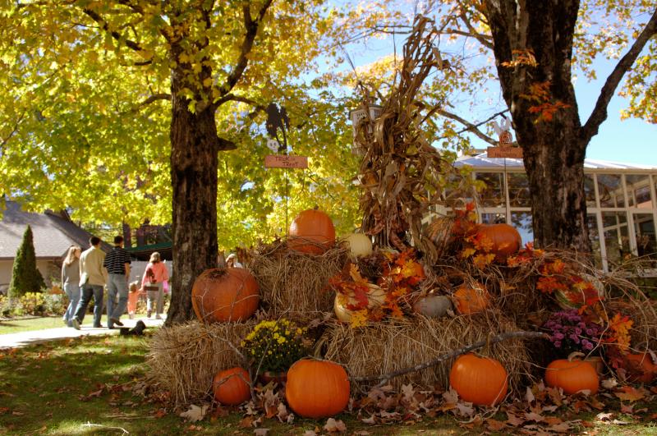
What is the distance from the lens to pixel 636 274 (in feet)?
16.3

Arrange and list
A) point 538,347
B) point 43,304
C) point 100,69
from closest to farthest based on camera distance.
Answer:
point 538,347, point 100,69, point 43,304

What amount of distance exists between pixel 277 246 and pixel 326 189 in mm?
8221

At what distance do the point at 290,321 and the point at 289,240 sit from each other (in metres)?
0.87

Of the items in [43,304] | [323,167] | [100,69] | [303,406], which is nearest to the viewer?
[303,406]

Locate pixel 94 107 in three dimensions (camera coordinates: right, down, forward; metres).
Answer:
(-4.55, -2.13, 10.25)

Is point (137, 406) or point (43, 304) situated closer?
point (137, 406)

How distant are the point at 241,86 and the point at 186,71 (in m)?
3.17

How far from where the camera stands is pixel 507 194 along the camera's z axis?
1439 centimetres

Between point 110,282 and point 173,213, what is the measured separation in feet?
9.29

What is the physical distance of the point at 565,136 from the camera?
20.4ft

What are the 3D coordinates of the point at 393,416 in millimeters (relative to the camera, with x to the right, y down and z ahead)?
(423, 1287, 3424)

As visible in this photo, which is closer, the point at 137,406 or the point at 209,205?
the point at 137,406

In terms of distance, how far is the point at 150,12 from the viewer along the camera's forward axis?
20.7ft

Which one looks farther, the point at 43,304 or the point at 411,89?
the point at 43,304

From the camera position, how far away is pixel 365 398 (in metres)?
3.67

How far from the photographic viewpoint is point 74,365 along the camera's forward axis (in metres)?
5.83

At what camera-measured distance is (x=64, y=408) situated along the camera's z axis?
162 inches

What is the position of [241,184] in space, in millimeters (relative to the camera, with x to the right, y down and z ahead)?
(-2067, -803, 12609)

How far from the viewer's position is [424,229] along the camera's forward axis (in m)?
4.71

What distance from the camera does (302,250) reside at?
4.82 m

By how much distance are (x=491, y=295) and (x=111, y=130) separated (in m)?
8.68

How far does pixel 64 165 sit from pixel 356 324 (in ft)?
29.1
